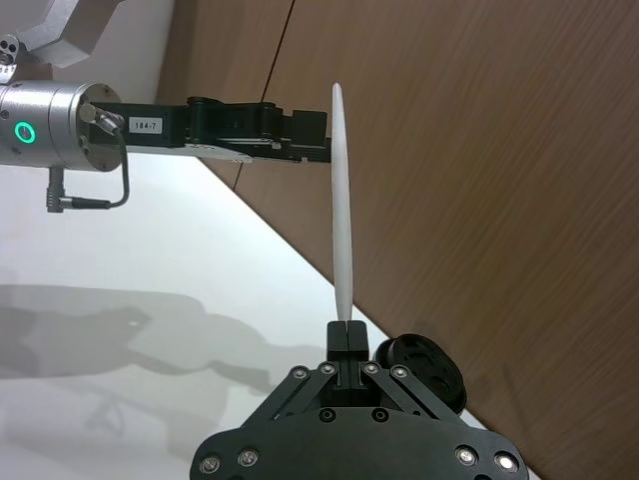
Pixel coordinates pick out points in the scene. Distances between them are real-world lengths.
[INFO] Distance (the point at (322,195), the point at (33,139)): 41.2 centimetres
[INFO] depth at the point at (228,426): 35.0 centimetres
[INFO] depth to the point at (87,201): 25.9 centimetres
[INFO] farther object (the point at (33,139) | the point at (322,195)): the point at (322,195)
